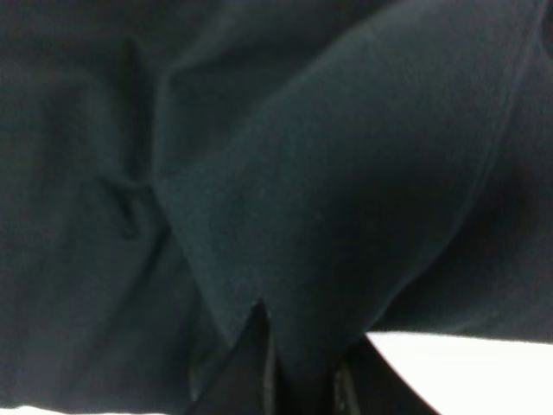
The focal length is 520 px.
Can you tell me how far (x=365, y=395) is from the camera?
0.083m

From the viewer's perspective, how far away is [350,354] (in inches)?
3.76

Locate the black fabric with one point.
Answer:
(346, 225)

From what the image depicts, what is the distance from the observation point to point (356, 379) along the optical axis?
0.289ft

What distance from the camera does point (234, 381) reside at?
87mm

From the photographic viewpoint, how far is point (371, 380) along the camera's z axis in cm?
8.6

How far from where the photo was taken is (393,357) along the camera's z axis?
0.288m
